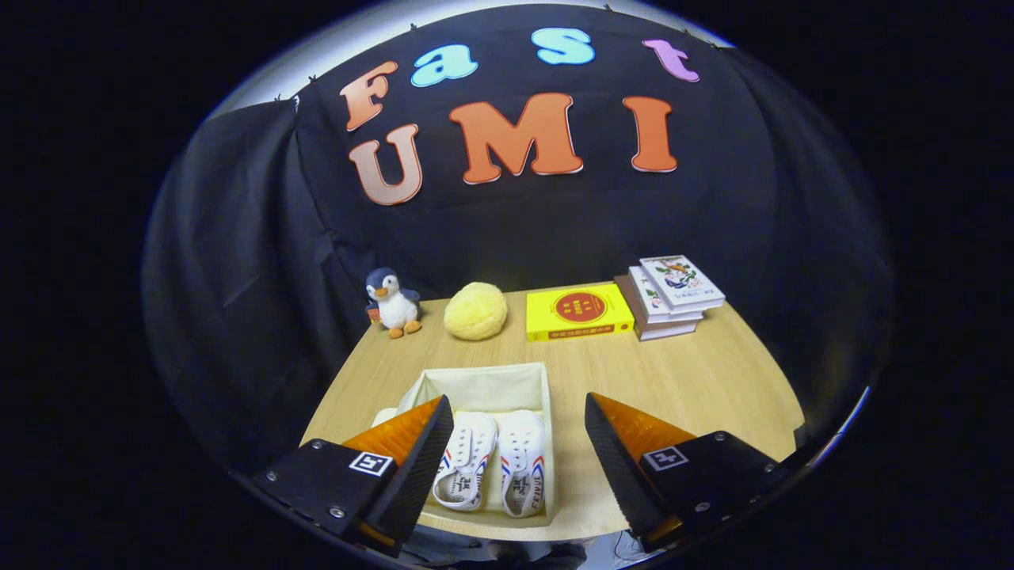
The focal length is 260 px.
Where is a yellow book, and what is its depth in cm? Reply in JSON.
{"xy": [580, 312], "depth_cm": 65.9}
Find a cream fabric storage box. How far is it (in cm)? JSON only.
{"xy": [482, 378], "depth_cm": 37.5}
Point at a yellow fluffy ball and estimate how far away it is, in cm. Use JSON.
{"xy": [475, 312], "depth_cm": 63.5}
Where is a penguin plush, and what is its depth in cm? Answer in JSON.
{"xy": [391, 303], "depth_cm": 71.3}
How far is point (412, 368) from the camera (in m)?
0.604
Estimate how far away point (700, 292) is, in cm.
54.5
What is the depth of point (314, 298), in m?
0.911
